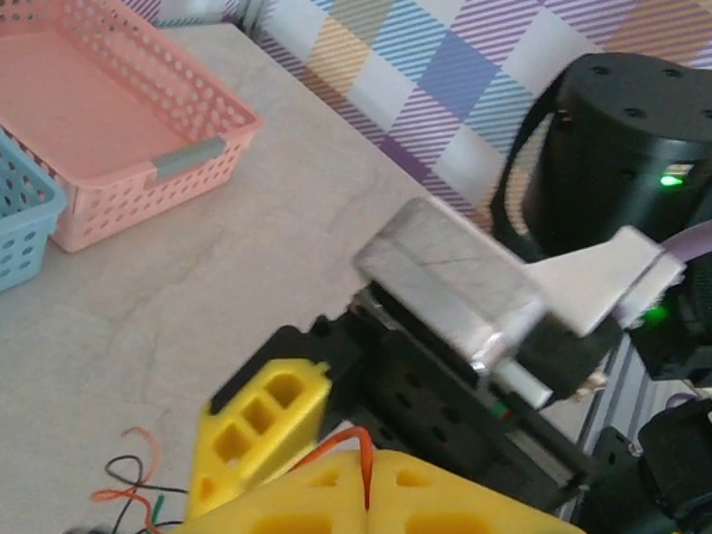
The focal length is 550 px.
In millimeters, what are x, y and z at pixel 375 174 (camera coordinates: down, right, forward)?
(-119, 26, 719)

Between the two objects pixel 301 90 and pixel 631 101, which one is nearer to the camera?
pixel 631 101

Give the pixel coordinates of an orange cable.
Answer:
(365, 443)

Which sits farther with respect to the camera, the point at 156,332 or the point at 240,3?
the point at 240,3

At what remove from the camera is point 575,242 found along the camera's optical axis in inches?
7.59

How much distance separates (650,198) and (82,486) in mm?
340

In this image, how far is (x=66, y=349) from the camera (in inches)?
15.08

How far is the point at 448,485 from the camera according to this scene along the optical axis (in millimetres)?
76

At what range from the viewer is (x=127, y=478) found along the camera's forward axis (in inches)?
13.57

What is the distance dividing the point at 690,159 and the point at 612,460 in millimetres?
467

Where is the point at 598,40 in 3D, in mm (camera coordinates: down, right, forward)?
(-267, 286, 642)

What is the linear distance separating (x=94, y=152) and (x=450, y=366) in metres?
0.461

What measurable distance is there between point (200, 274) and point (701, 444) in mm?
421

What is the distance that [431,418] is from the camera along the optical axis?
0.175 metres

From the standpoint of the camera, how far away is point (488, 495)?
7.3 centimetres

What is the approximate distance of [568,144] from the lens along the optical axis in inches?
7.08

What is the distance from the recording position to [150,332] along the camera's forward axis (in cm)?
42.2

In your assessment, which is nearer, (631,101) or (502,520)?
(502,520)
